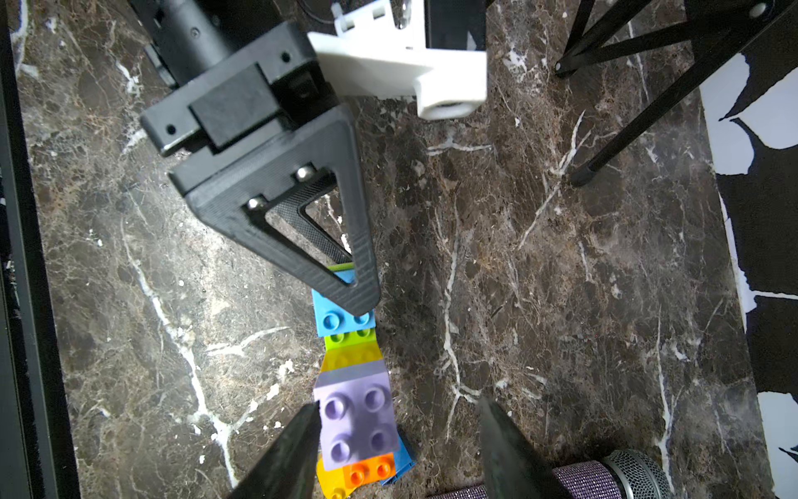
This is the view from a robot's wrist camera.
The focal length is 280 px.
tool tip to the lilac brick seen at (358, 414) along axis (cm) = 1.6
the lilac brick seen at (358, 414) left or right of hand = left
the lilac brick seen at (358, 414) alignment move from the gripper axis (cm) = left by 1.6, down by 2.2
